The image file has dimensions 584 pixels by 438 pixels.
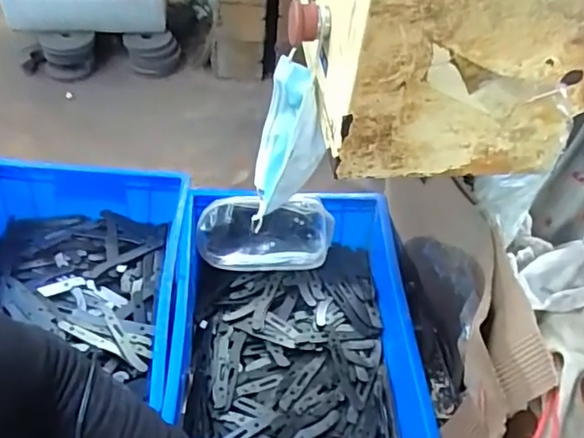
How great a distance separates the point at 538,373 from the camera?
1.518ft

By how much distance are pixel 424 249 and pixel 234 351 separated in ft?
0.940

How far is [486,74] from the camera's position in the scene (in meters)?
0.406

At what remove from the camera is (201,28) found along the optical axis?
2194 millimetres

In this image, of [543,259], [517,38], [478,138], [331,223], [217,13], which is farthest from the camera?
[217,13]

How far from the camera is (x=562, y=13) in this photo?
14.80 inches

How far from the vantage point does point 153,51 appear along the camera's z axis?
7.117 feet

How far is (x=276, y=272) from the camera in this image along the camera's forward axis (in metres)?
0.826

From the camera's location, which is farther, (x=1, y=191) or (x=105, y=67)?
(x=105, y=67)

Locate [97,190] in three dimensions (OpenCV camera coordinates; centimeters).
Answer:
(-30.4, -4.4, 84.5)

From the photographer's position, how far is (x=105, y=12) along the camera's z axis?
1.992 m

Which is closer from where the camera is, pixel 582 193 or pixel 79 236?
pixel 582 193

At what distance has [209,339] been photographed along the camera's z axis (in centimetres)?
75.5

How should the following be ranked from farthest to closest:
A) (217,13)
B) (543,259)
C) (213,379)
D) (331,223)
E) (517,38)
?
1. (217,13)
2. (331,223)
3. (213,379)
4. (543,259)
5. (517,38)

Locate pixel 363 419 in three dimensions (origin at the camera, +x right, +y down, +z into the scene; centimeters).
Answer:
(8.8, 24.8, 68.1)

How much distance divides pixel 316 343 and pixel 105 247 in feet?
1.168

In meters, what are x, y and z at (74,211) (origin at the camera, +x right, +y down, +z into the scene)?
(-0.351, -0.012, 0.871)

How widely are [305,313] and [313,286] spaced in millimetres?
52

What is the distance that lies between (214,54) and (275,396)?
68.47 inches

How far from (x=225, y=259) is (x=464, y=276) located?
35.1cm

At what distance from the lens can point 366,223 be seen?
868 millimetres

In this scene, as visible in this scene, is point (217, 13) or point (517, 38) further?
point (217, 13)

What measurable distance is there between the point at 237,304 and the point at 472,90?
487 mm
